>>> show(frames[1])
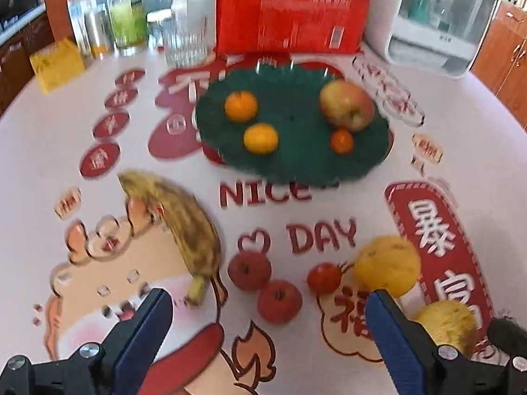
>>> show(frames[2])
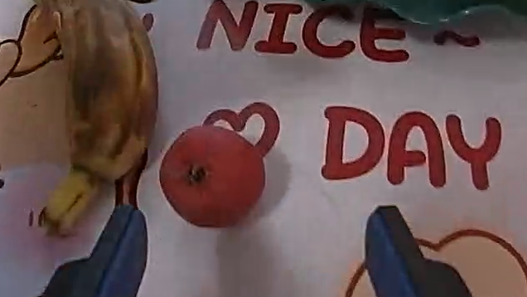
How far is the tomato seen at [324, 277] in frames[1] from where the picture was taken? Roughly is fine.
around 22 cm

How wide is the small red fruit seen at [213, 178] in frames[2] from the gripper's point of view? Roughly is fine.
around 3 cm

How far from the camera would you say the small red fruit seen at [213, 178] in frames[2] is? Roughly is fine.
around 15 cm

